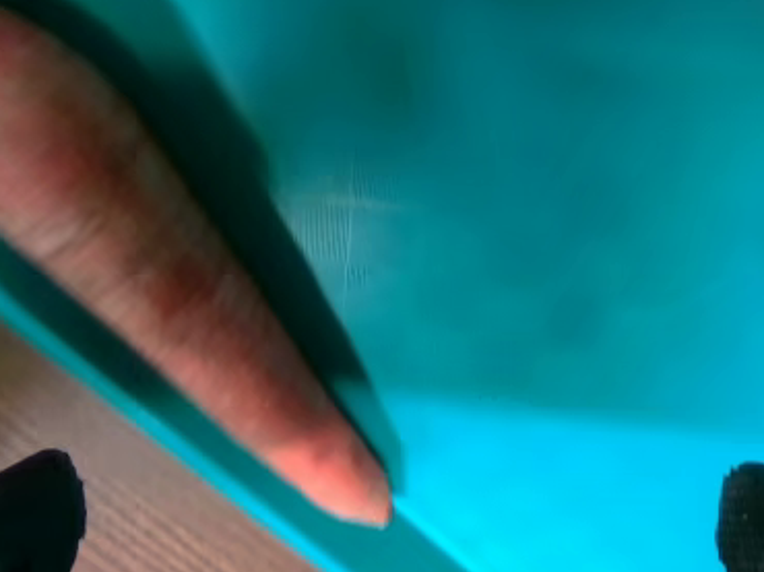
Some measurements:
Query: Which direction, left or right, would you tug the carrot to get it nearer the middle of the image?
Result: right
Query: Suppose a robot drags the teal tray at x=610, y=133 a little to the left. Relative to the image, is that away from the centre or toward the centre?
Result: toward the centre
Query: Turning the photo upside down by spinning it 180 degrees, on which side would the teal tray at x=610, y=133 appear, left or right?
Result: left
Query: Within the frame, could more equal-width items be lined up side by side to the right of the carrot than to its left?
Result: yes
